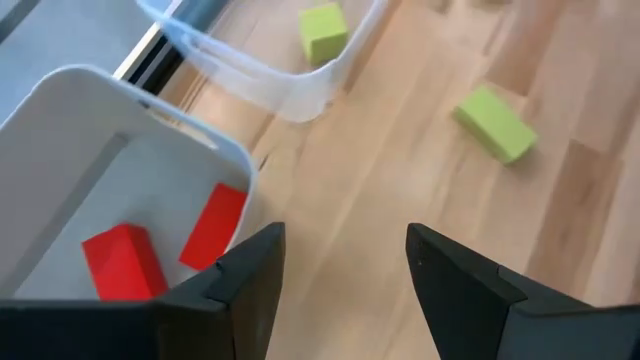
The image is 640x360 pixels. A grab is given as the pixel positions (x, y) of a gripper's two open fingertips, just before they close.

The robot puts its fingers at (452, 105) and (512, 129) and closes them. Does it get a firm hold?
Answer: No

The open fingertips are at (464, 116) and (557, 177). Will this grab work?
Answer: No

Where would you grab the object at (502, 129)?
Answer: [[469, 145], [513, 108]]

